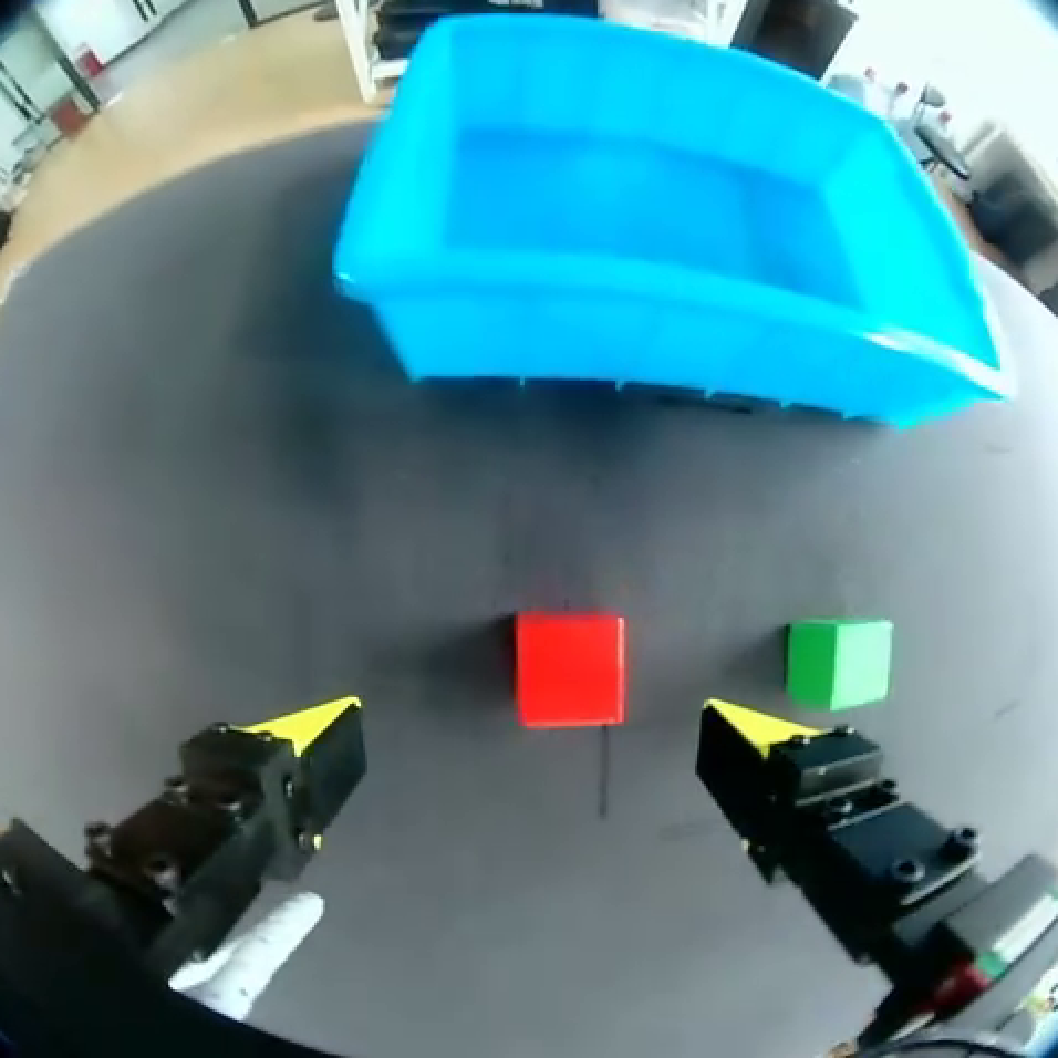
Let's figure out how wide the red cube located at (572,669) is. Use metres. Around 0.030 m.
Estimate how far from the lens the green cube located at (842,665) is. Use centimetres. Around 12.4 cm.
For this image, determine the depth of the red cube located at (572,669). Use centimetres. Around 11.9 cm.
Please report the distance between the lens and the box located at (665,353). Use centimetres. Around 12.6 cm.
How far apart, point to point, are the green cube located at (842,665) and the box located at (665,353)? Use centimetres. Around 11.5 cm.
